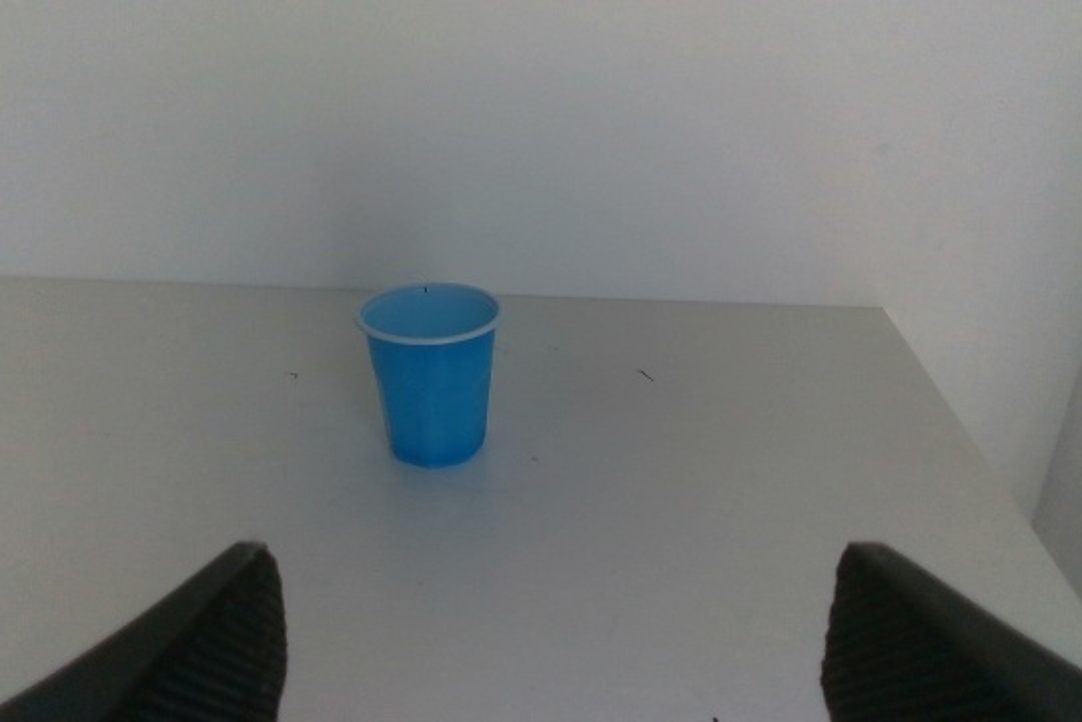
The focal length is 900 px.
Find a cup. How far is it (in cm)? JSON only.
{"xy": [429, 376], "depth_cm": 41.4}
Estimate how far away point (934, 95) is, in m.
0.56
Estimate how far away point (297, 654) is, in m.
0.34
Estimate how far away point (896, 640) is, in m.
0.10
